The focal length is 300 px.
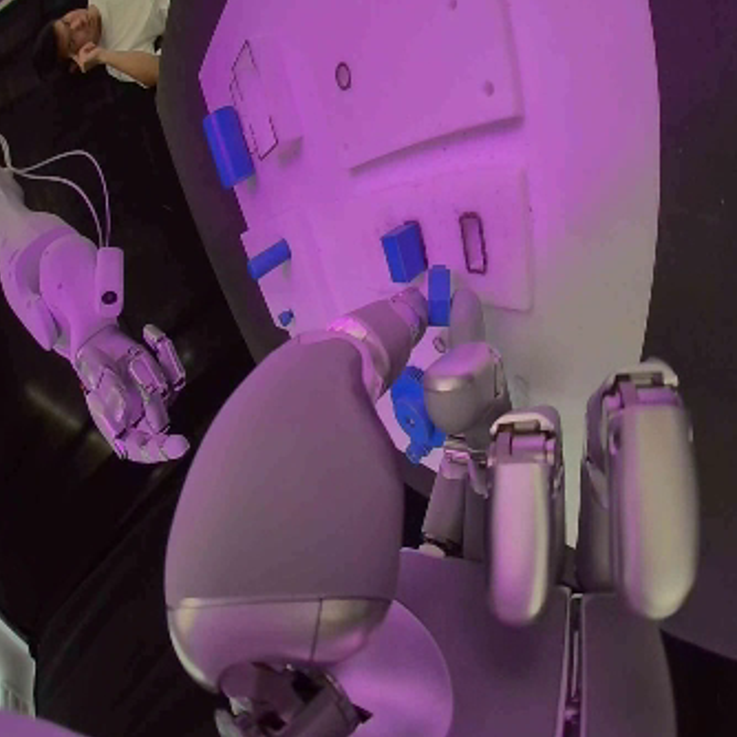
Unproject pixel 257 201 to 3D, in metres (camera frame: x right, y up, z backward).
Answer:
(-0.122, 0.142, -0.295)

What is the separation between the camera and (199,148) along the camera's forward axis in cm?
37.1

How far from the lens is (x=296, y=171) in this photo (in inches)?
8.54

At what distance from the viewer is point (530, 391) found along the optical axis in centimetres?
15.0

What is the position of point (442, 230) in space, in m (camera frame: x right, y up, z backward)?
(0.035, 0.055, -0.138)

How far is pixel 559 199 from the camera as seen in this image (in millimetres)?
95

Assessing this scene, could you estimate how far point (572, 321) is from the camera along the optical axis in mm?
114

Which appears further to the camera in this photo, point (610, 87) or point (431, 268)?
point (431, 268)

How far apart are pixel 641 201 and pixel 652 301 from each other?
3.3 centimetres

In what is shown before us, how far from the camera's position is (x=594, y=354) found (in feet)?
0.365

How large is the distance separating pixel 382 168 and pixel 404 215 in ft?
0.090

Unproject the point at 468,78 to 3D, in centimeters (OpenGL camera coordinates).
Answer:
(3.5, 9.1, -9.1)

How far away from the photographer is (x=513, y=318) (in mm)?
139

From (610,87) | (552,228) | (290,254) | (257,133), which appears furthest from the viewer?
(290,254)

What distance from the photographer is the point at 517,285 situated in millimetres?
122

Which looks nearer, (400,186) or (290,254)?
(400,186)

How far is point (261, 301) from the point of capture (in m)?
0.457

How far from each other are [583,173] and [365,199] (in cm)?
12.0

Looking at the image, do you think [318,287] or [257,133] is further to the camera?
[318,287]

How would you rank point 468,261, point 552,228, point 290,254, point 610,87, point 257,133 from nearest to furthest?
point 610,87, point 552,228, point 468,261, point 257,133, point 290,254

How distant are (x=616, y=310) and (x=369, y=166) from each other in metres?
0.143

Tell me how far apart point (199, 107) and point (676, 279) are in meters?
0.486

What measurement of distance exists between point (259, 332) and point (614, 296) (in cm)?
56.1
